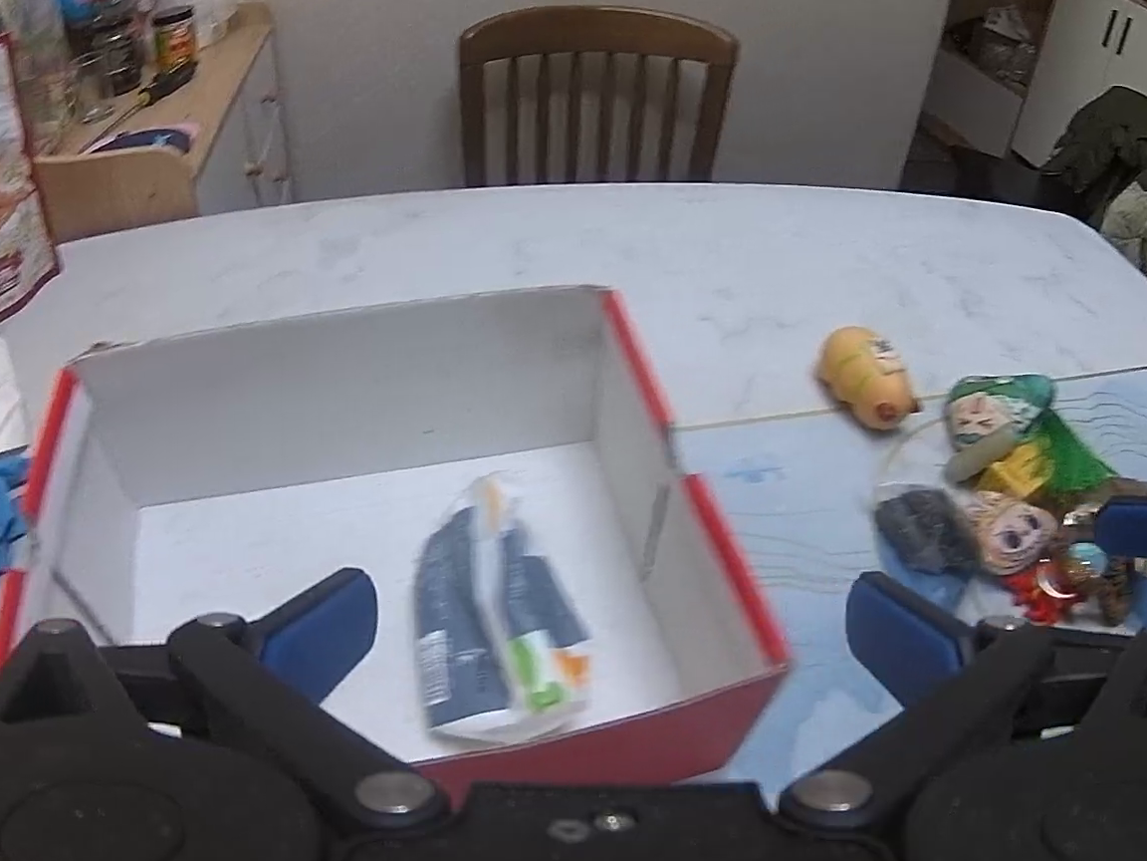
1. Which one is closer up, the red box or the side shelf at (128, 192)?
the red box
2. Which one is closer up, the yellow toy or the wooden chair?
the yellow toy
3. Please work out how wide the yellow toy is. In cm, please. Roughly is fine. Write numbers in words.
five centimetres
